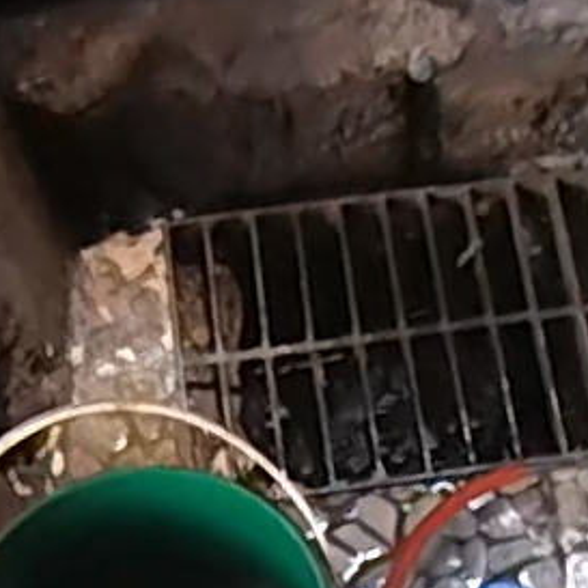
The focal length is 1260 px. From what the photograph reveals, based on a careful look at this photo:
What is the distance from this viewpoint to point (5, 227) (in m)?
0.719

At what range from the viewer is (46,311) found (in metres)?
0.787

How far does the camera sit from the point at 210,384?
84.1 cm

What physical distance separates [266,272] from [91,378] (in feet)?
0.432

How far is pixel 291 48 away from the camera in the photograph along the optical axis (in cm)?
75.1

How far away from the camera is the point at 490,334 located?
821 millimetres

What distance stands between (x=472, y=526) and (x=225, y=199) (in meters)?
0.286

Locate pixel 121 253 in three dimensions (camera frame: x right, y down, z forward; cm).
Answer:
(-11.4, -2.7, 85.7)

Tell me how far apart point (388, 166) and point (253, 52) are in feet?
0.540

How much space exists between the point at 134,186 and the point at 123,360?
0.411ft

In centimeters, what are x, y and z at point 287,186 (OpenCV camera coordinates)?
(-0.4, -7.5, 88.3)

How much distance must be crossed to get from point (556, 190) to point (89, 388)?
0.341 metres

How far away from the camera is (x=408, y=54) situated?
0.744 m

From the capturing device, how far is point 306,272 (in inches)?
33.10

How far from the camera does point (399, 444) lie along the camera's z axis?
801mm

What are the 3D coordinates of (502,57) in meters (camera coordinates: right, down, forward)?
(0.125, -0.142, 0.751)

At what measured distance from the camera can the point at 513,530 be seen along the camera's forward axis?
0.767 metres

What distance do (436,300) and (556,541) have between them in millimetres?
178
